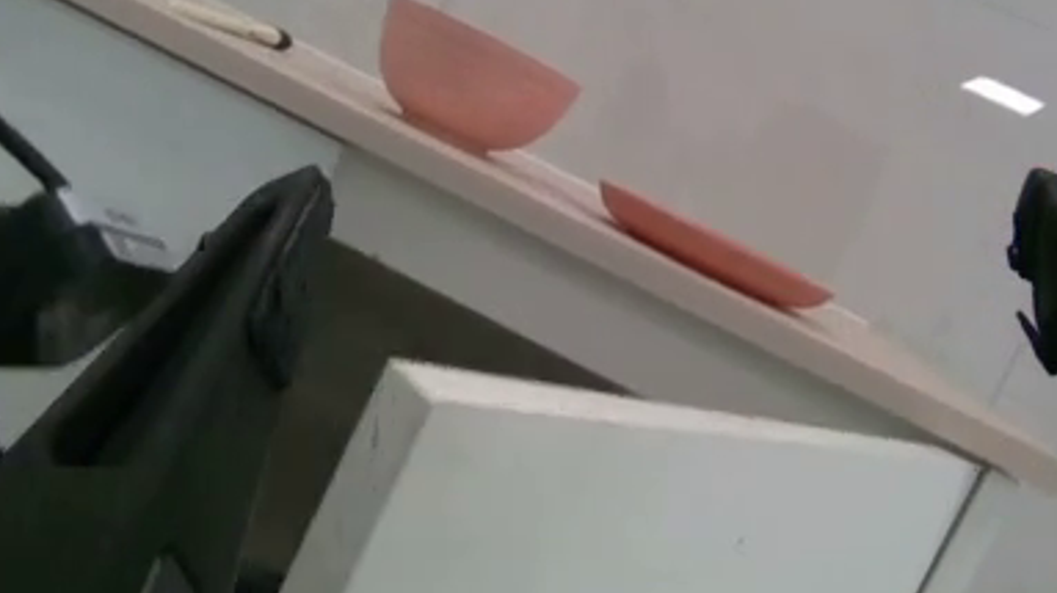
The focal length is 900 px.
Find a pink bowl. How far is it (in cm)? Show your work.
Position in the image: (478, 95)
Opposite edges: (382, 47), (549, 126)
Span in pixels = √((549 - 382)² + (126 - 47)²) = 185 px
Actual span ≈ 12.2 cm
Distance from the camera = focal length × actual span / span in pixels = 900 × 12.2 / 185 = 59.4 cm
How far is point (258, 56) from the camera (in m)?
0.51
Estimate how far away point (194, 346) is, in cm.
8.7
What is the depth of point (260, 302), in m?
0.10
